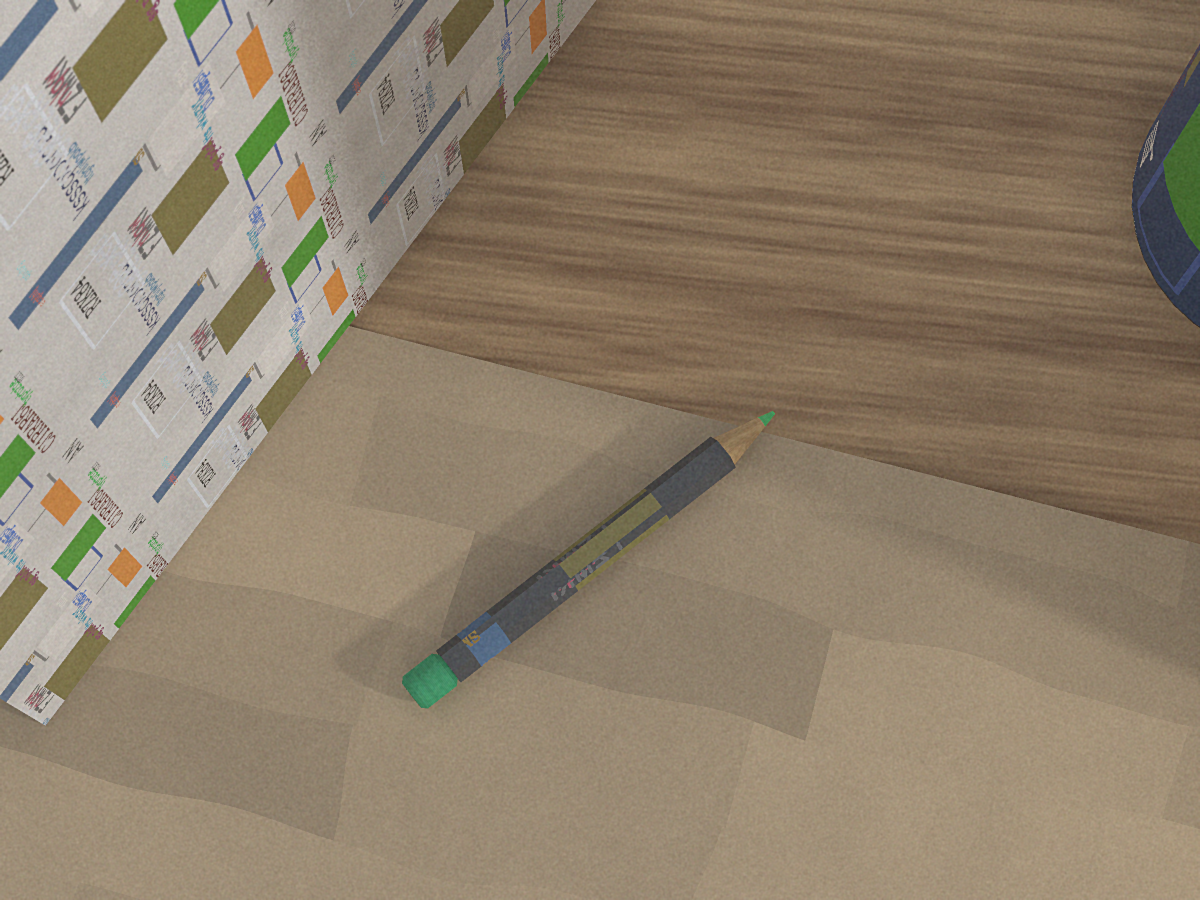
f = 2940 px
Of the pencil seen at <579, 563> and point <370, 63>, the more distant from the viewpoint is the pencil seen at <579, 563>.
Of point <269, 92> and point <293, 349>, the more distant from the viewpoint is point <293, 349>.
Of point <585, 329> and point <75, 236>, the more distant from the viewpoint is point <585, 329>.
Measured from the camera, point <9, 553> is 0.50 m away.
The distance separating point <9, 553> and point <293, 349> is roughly 0.10 m.
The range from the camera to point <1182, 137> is 0.56 m.
